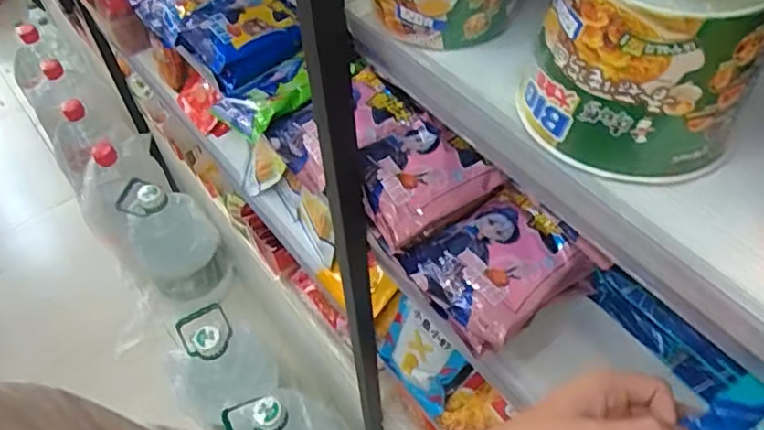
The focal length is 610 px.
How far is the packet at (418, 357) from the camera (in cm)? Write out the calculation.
Edge pixels: (401, 295), (433, 419)
Actual size ≈ 18.3 cm
Size in pixels = √((433 - 401)² + (419 - 295)²) = 128 px
Depth = focal length · actual size / size in pixels = 610 · 18.3 / 128 = 87.2 cm
